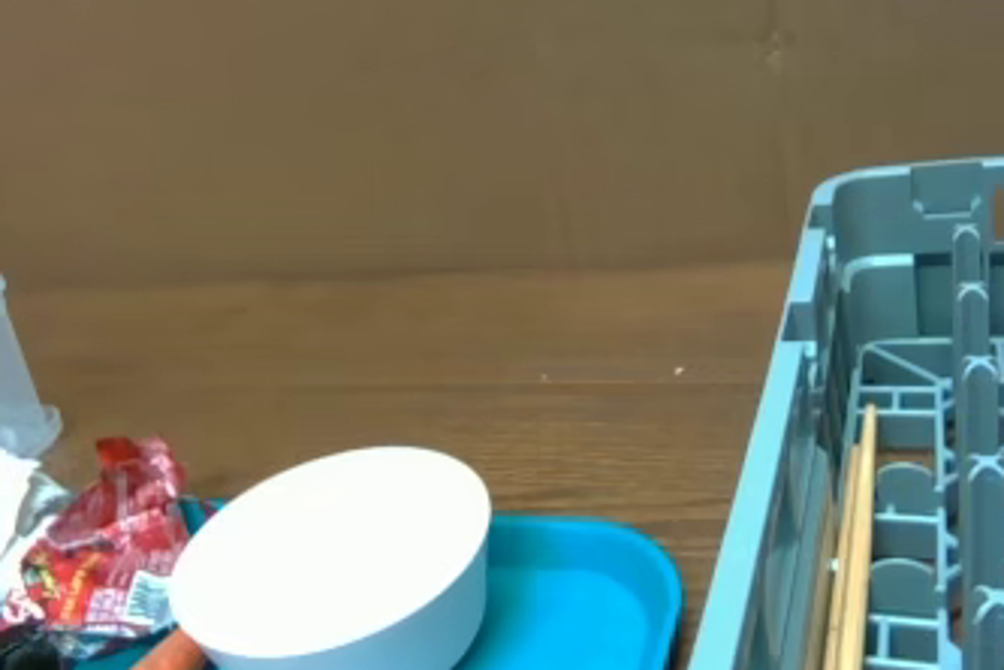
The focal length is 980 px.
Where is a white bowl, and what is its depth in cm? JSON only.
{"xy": [327, 587], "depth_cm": 39.1}
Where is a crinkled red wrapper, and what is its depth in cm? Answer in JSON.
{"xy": [97, 568], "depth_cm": 41.7}
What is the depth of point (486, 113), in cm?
65.9
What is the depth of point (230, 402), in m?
0.596
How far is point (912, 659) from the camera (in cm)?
30.9
